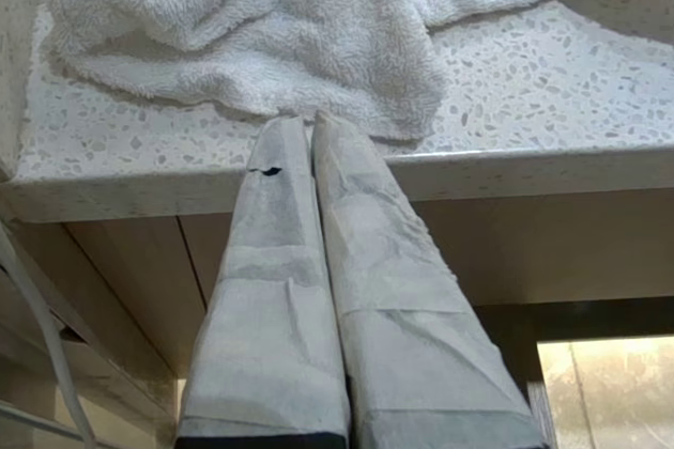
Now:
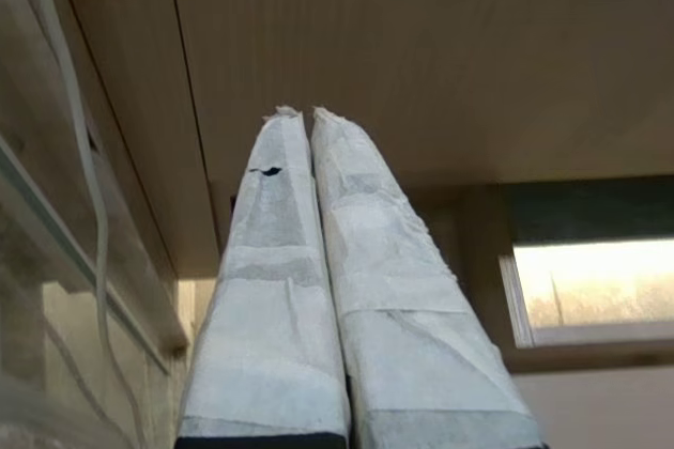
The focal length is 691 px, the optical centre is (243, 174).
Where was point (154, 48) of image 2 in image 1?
[148, 234]
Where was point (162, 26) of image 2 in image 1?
[157, 219]
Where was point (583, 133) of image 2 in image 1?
[630, 279]
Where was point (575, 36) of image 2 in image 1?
[636, 219]
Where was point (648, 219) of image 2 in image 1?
out of view
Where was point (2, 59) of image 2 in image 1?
out of view
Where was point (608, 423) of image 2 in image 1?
out of view
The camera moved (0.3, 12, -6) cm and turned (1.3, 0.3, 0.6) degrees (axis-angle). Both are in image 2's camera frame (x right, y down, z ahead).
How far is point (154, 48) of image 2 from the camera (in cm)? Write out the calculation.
In image 1: (148, 234)
Lens distortion: small
With the camera's turn undone = (148, 234) rotated by (-1.3, -0.3, -0.6) degrees = (145, 251)
Parallax in y = 251 - 48 = 203 px
Pixels from centre = 251 - 174 = 77 px
Depth = (focal length * move down - pixels from centre * move ahead) / parallax = (691 * 12 - 77 * (-6)) / 203 = (8292 - (-462)) / 203 = 8754 / 203 = 43.1 cm
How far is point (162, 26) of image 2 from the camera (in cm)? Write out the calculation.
In image 1: (157, 219)
Lens distortion: small
With the camera's turn undone = (157, 219) rotated by (-1.3, -0.3, -0.6) degrees = (154, 236)
Parallax in y = 236 - 26 = 210 px
Pixels from centre = 236 - 174 = 62 px
Depth = (focal length * move down - pixels from centre * move ahead) / parallax = (691 * 12 - 62 * (-6)) / 210 = (8292 - (-372)) / 210 = 8664 / 210 = 41.3 cm
